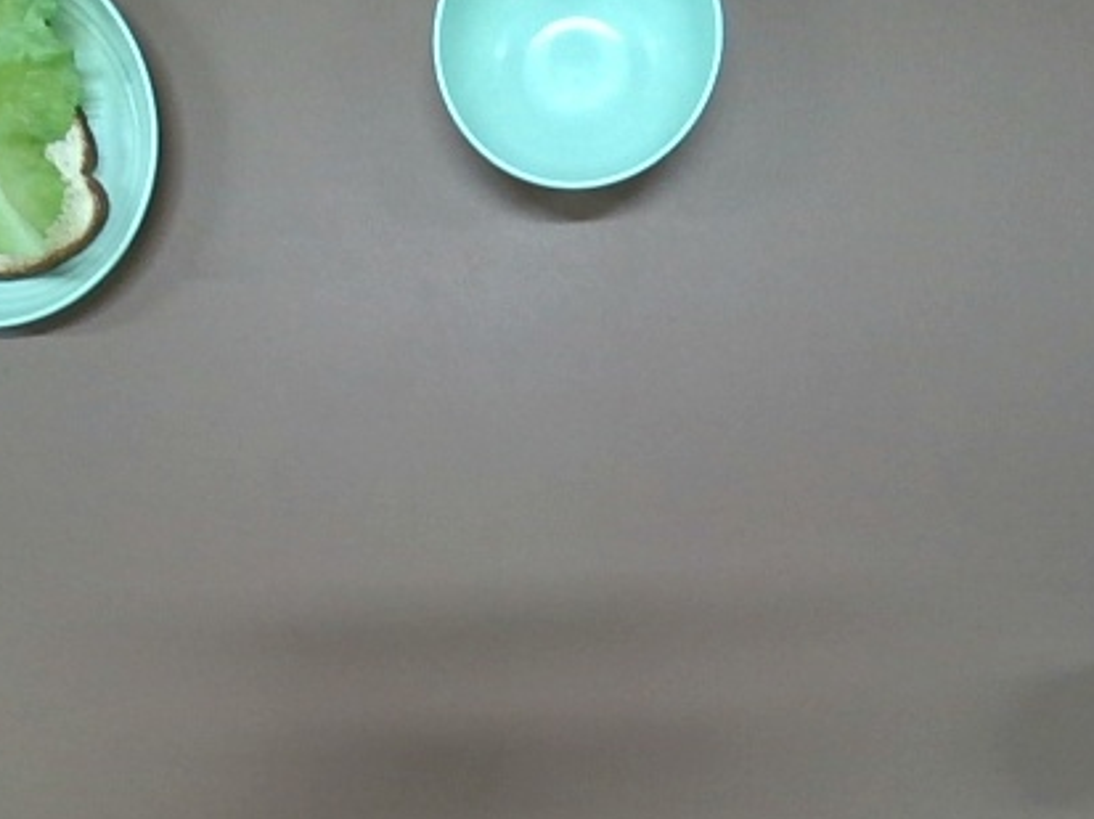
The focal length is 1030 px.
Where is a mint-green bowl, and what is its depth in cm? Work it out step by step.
Pixel: (578, 19)
Opposite edges: (435, 45), (721, 45)
Apparent span = 721 - 435 = 286 px
Actual span ≈ 13.6 cm
Distance = focal length * actual span / apparent span = 1030 * 13.6 / 286 = 49.0 cm
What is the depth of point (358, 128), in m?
0.54
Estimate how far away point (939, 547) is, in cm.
56.2
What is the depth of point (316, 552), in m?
0.58
